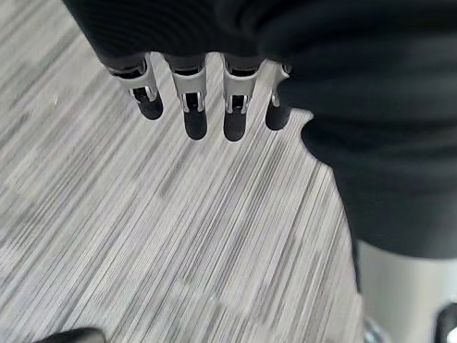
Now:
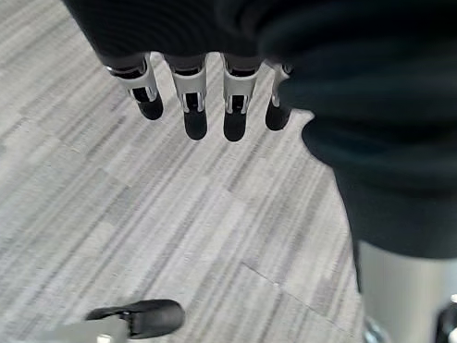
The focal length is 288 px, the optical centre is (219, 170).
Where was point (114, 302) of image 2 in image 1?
[22, 341]
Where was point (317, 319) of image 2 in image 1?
[256, 328]
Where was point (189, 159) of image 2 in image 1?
[111, 164]
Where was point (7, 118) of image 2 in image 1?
out of view
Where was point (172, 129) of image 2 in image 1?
[88, 129]
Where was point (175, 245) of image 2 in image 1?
[95, 267]
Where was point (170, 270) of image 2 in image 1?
[90, 295]
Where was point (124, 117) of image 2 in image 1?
[25, 116]
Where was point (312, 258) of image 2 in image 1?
[251, 264]
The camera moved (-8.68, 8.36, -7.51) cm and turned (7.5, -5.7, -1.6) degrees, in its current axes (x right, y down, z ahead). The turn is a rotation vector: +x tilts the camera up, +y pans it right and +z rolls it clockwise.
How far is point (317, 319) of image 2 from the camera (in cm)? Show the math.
In image 1: (256, 328)
Lens distortion: small
Corrected for the turn = (256, 328) rotated by (-7.5, 5.7, 1.6) degrees = (285, 386)
Disparity in y = 386 - 319 = 67 px
Pixels from centre = 386 - 170 = 216 px
Depth = (focal length · move down - pixels from centre · move ahead) / disparity = (288 · 8.36 - 216 · (-7.51)) / 67 = (2407.68 - (-1622.16)) / 67 = 4029.84 / 67 = 60.1 cm
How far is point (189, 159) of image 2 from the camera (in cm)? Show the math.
In image 1: (111, 164)
Lens distortion: small
Corrected for the turn = (111, 164) rotated by (-7.5, 5.7, 1.6) degrees = (142, 199)
Disparity in x = 142 - 189 = -47 px
Pixels from centre = 142 - 219 = -77 px
Depth = (focal length · move right - pixels from centre · move ahead) / disparity = (288 · (-8.68) - (-77) · (-7.51)) / (-47) = (-2499.84 - 578.27) / (-47) = -3078.11 / (-47) = 65.5 cm
